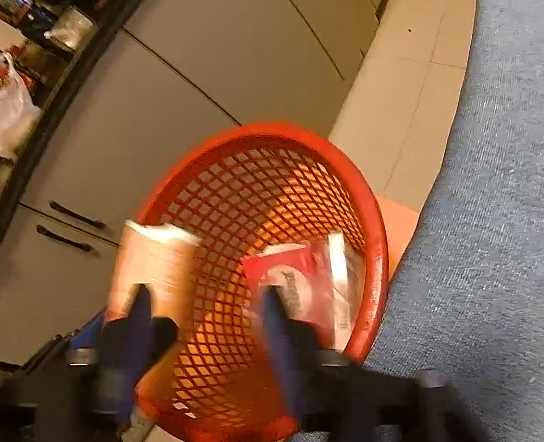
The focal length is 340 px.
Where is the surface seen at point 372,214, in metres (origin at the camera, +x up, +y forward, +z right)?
(0.003, 0.150, 0.047)

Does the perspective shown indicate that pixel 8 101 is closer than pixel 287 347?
No

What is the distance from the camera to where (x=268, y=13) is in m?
0.730

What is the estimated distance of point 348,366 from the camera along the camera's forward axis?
83 mm

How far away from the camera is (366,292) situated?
0.139m

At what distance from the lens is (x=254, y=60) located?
2.478 ft

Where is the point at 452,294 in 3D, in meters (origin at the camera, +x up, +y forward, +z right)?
(-0.030, 0.124, 0.077)

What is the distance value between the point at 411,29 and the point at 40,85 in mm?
1238

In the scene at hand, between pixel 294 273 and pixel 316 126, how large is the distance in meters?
0.804

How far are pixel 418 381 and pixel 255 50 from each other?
0.813 meters

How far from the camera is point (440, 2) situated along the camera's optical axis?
100.0 cm

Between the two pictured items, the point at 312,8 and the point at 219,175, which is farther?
the point at 312,8

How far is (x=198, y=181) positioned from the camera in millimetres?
259

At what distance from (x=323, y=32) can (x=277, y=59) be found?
0.774 ft

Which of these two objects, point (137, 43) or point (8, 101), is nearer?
point (8, 101)

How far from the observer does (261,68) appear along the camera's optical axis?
776 mm

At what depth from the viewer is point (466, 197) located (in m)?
0.133
